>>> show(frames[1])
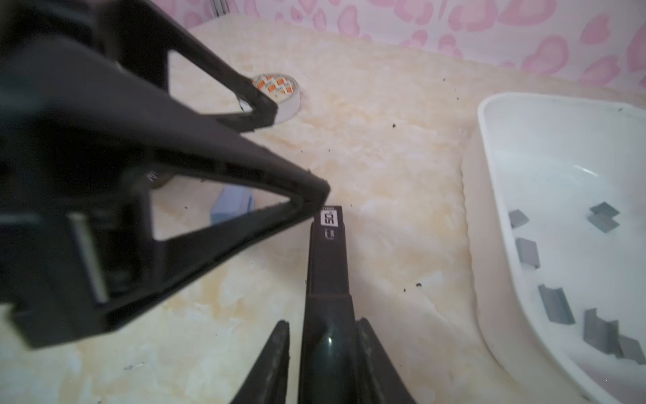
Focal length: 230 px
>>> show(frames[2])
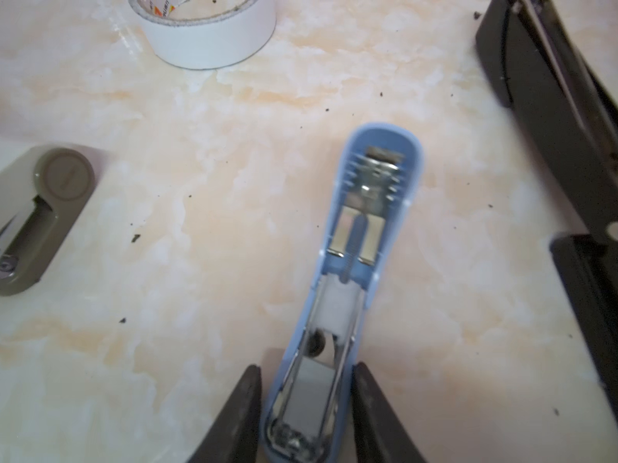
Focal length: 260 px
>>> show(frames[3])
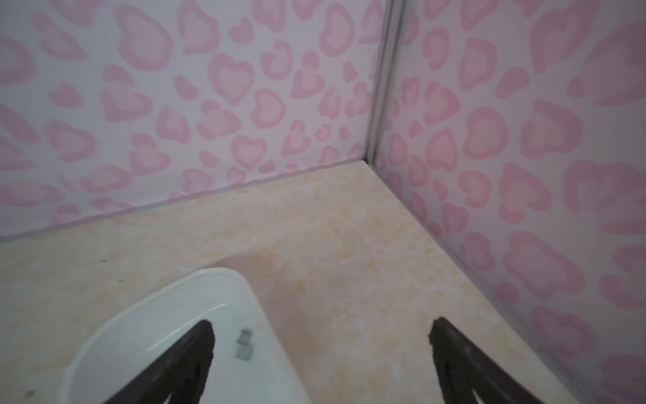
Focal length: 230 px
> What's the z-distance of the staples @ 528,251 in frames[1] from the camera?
190mm
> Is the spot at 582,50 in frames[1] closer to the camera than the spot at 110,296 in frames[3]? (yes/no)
no
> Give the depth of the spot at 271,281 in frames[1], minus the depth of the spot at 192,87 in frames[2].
28mm
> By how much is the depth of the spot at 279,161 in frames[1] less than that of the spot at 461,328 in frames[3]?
222mm
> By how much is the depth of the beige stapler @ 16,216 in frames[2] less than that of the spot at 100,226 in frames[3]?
289mm
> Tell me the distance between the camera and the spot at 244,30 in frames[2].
156mm
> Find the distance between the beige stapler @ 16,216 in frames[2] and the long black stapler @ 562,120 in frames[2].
239mm
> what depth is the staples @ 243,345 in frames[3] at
267mm
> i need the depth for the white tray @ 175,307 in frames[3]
263mm
